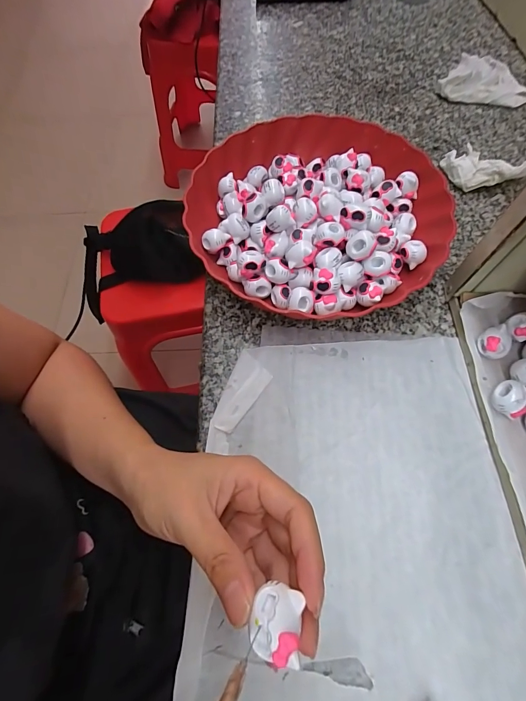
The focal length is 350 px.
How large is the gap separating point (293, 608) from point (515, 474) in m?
0.197

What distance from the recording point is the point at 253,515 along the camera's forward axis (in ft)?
0.640

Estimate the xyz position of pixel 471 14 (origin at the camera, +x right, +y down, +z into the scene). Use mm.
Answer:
(351, -570, 562)

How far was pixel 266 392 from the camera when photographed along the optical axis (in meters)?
0.298

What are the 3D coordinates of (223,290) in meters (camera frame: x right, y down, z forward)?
(-0.039, -0.062, 0.342)

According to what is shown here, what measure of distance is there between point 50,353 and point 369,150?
0.388 metres

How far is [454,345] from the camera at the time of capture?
0.314 m

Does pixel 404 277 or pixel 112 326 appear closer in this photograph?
pixel 404 277

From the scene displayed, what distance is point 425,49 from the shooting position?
518 millimetres

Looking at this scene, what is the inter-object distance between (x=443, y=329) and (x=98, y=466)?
0.992 feet

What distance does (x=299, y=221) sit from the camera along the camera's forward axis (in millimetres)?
310

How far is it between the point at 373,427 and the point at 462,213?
26.4 centimetres

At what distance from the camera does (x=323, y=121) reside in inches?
14.69

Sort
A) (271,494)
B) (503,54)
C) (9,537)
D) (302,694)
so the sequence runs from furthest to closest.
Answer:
1. (503,54)
2. (302,694)
3. (9,537)
4. (271,494)

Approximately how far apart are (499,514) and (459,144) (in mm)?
413

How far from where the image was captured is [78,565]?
0.272m

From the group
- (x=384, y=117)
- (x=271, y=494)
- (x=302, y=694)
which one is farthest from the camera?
(x=384, y=117)

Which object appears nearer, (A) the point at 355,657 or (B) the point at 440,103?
(A) the point at 355,657

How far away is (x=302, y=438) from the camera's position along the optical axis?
11.19 inches

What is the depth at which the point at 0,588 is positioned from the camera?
201 millimetres

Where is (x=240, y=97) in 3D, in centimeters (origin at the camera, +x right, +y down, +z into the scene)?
(-3.2, -35.9, 46.7)

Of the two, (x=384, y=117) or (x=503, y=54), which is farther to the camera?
(x=503, y=54)

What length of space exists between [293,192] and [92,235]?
1.724 ft
